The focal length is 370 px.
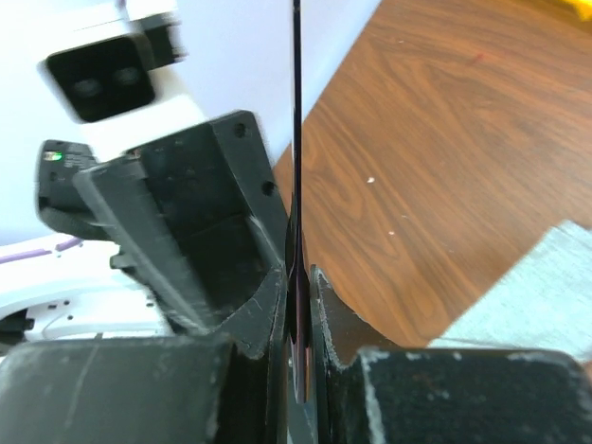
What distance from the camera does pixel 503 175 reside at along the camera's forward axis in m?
0.372

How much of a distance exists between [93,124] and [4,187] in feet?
1.822

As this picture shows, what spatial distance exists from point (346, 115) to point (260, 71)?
167 millimetres

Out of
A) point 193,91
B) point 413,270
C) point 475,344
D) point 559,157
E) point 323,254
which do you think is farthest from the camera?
point 193,91

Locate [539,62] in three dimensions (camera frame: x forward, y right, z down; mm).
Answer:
(366, 244, -160)

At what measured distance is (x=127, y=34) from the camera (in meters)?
0.164

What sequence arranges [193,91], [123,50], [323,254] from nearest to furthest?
[123,50]
[323,254]
[193,91]

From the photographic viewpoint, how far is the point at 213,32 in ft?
1.856

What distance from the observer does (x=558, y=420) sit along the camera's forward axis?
0.029m

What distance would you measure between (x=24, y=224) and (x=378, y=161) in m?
0.609

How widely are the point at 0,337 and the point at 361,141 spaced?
49.6 centimetres

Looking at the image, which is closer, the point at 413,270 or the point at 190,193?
the point at 190,193

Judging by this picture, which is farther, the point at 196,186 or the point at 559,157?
the point at 559,157

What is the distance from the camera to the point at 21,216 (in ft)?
2.101

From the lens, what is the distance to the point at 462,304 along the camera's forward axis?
0.377m

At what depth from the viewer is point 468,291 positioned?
375 millimetres

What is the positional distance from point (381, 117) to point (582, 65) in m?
0.238

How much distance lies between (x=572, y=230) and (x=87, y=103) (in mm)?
352

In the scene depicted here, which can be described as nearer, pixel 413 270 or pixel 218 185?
pixel 218 185

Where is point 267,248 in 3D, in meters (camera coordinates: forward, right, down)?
(0.181, -0.014, 0.013)

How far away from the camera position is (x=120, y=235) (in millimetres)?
168

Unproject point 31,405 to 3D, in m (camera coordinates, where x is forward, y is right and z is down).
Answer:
(0.031, -0.022, 0.015)

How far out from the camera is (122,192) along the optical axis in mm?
168
